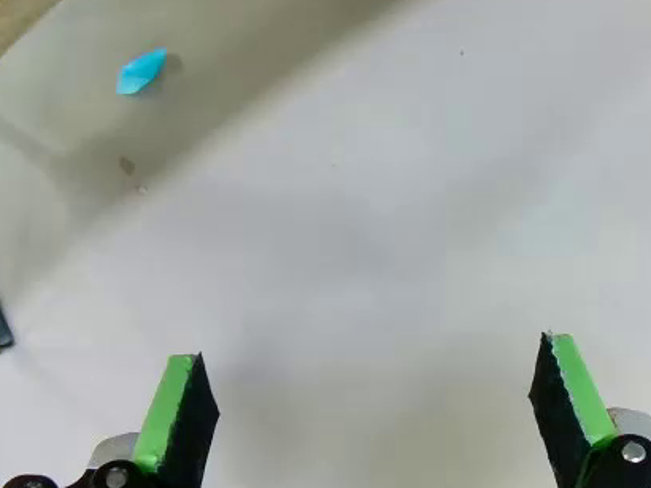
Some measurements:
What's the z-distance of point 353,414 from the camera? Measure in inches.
about 9.4 in

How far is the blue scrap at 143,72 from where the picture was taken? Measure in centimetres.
about 25.7 cm

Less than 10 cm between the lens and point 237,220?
no

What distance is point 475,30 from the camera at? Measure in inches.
about 9.0 in

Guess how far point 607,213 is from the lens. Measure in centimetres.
about 21.9 cm

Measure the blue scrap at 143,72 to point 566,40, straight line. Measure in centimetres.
about 19.4 cm

